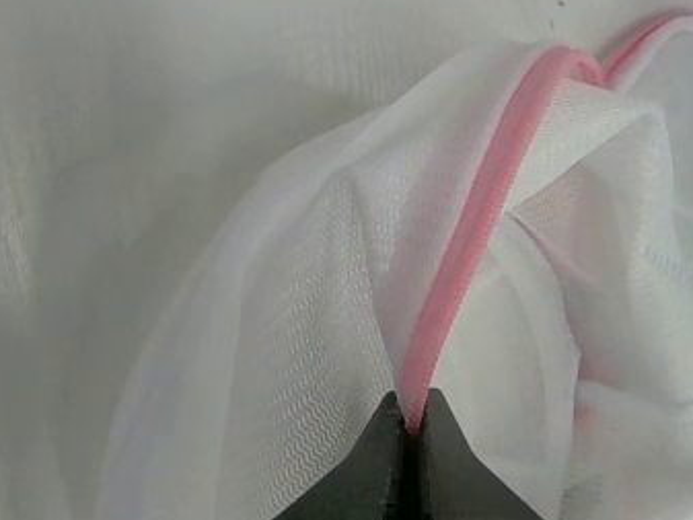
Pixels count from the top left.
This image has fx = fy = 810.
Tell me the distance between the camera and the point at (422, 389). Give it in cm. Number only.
13.1
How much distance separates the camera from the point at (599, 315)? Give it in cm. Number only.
20.7
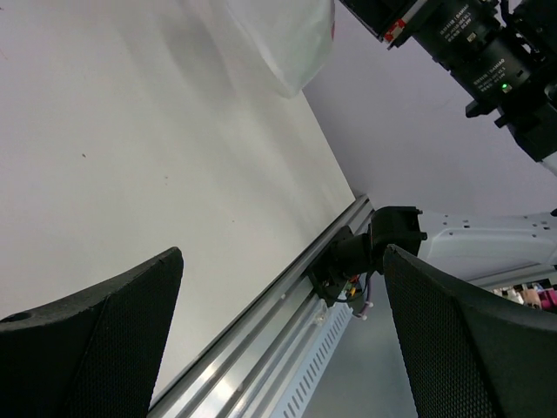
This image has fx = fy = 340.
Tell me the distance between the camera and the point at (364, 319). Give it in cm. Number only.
59.3
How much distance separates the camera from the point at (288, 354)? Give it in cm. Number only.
41.2
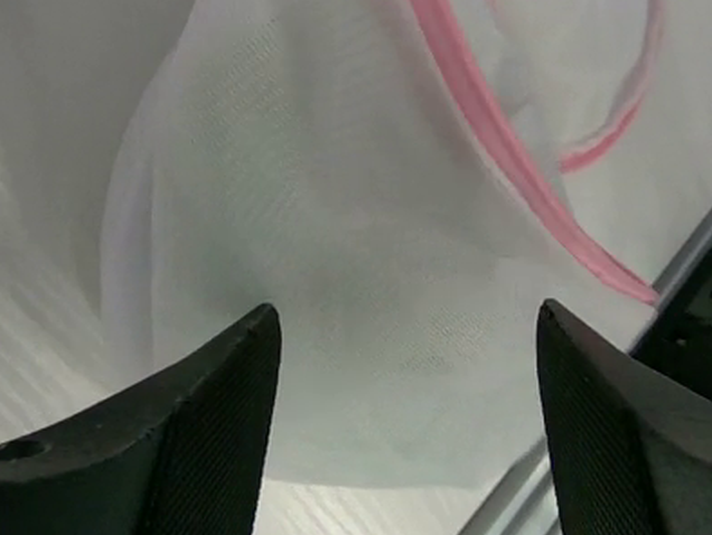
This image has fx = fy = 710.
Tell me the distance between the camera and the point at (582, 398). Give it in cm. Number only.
11.0
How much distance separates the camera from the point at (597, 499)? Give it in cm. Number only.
10.2
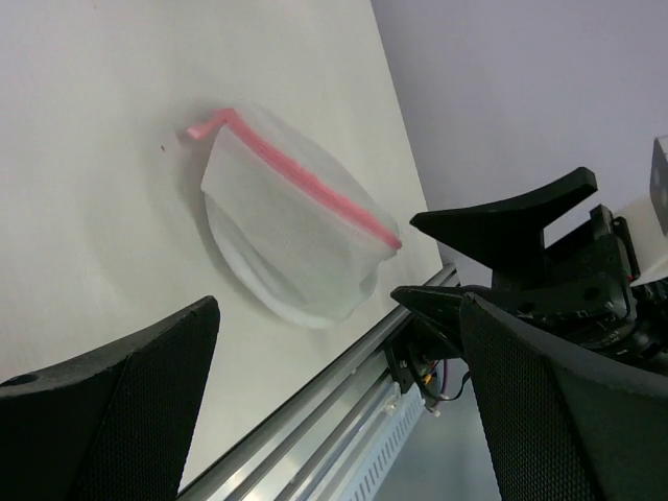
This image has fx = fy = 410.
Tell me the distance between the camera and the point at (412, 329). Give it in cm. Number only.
54.9
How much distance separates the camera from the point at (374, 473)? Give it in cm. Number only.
41.4
